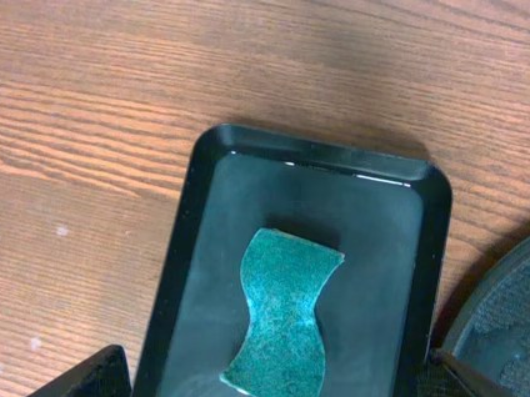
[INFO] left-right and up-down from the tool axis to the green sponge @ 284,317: 0.8 cm to the right, 11.0 cm down.
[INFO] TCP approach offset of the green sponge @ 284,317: 15.5 cm.
